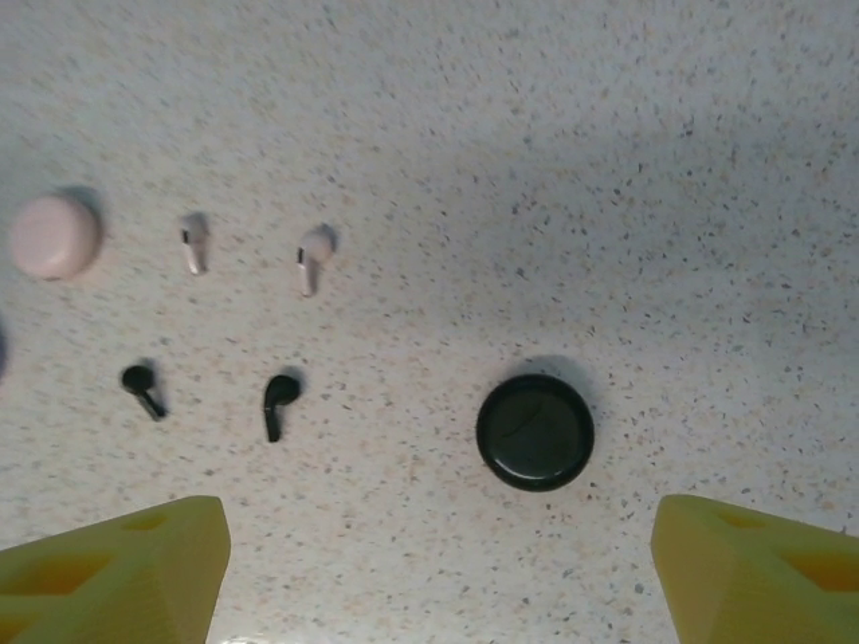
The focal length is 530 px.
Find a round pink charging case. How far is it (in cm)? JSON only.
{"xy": [55, 238], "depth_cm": 28.1}
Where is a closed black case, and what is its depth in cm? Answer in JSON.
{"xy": [534, 431], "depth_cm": 21.7}
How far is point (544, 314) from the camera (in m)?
0.24
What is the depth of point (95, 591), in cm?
6.2
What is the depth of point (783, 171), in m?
0.23
